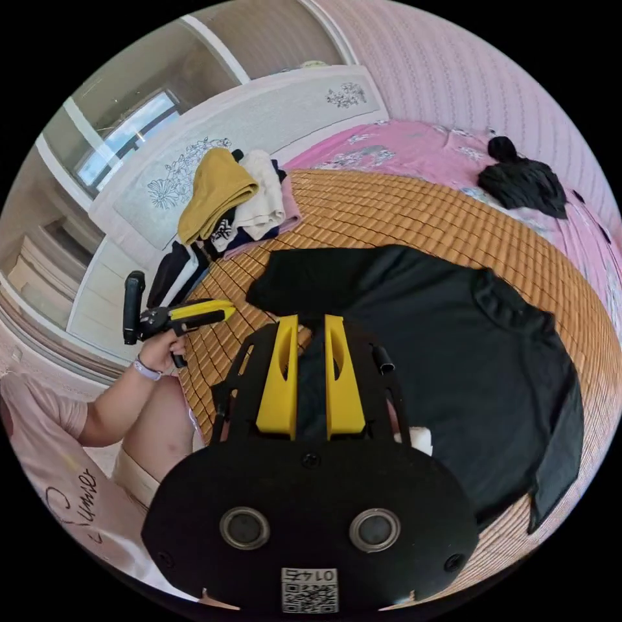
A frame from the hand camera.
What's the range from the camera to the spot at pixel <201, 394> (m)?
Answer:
0.300 m or so.
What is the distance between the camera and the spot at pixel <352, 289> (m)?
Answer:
It's about 0.271 m away.
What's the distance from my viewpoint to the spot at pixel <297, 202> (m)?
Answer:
Looks like 0.475 m.
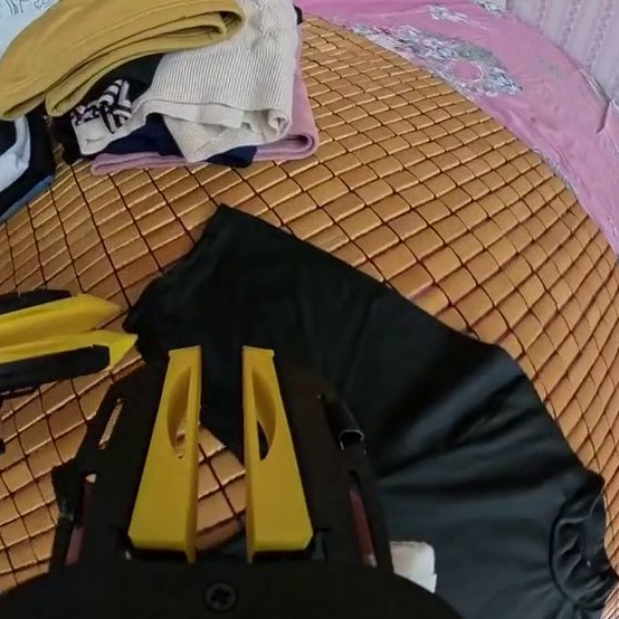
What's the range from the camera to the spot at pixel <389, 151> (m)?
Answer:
0.310 m or so.
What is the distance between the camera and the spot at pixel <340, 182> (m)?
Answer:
It's about 0.285 m away.
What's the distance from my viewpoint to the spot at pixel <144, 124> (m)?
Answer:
Looks like 0.219 m.
